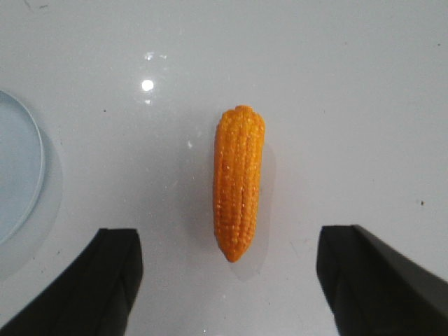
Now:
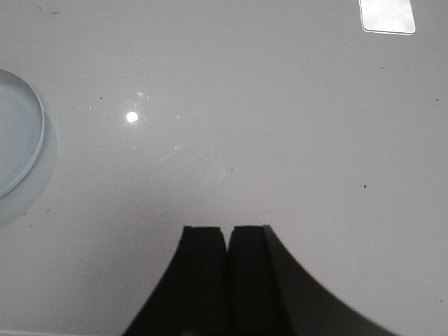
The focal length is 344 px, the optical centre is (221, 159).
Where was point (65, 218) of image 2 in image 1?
hidden
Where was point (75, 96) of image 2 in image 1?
[76, 112]
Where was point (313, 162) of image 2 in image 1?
[360, 175]
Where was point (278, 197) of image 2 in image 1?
[320, 223]
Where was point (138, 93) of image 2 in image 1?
[147, 102]
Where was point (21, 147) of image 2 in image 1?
[22, 178]
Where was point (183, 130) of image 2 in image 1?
[203, 145]
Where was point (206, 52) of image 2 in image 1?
[223, 43]
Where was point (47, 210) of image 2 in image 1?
[58, 251]
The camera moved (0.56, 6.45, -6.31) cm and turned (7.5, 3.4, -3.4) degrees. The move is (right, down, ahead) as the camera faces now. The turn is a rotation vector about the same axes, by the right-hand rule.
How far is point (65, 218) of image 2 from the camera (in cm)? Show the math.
In image 1: hidden, so can't triangulate
Depth ≈ 36.3 cm
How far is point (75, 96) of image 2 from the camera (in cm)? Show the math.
In image 1: (76, 112)
Lens distortion: small
With the camera's turn undone = (76, 112) rotated by (-7.5, -3.4, 3.4) degrees = (55, 147)
Shift in y = 147 − 96 = 51 px
Pixels from centre = 147 − 159 = -12 px
Depth = (focal length × move down − pixels from centre × move ahead) / shift = (344 × 6.45 − (-12) × (-6.31)) / 51 = (2218.8 − 75.72) / 51 = 2143.08 / 51 = 42.0 cm
